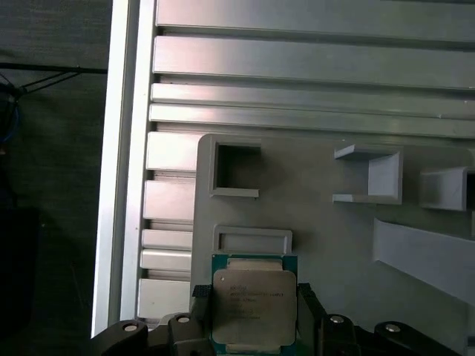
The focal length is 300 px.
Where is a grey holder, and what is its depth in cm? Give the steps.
Location: (383, 159)
Edge pixels: (366, 202), (369, 145)
Size in pixels = sqrt((369 - 366)**2 + (202 - 145)**2) = 57 px
Physical size ~ 3.7 cm
Depth = focal length * physical size / size in pixels = 300 * 3.7 / 57 = 19.5 cm
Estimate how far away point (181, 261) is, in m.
0.237
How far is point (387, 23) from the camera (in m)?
0.241
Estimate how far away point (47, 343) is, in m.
1.064
